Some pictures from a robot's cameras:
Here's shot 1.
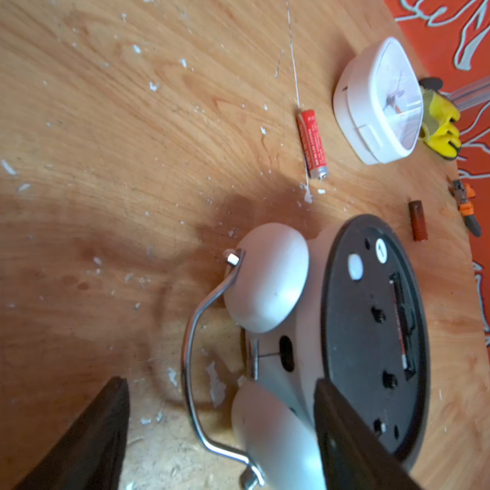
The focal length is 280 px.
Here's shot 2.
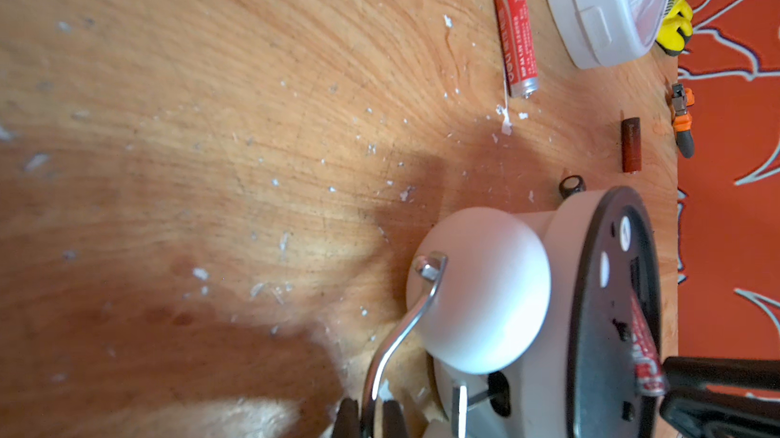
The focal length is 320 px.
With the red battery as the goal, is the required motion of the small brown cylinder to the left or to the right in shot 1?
Left.
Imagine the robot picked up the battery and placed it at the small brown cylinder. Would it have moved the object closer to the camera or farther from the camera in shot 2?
Farther.
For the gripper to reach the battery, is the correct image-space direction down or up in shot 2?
Up.
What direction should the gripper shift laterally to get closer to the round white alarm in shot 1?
Right.
